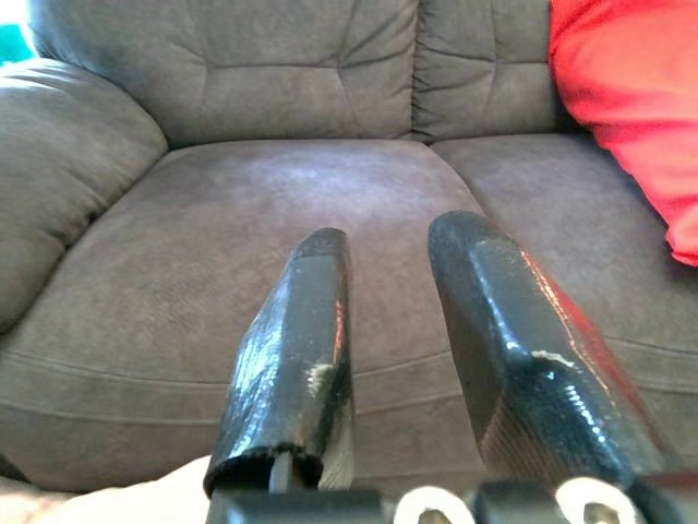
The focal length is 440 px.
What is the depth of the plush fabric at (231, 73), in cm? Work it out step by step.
Physical size ≈ 53.6 cm
Edges: (97, 73), (411, 73)
Size in pixels = 411 - 97 = 314 px
Depth = focal length · physical size / size in pixels = 440 · 53.6 / 314 = 75.1 cm
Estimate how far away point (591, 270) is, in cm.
45.6
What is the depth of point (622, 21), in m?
0.740
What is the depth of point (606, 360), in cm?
6.7
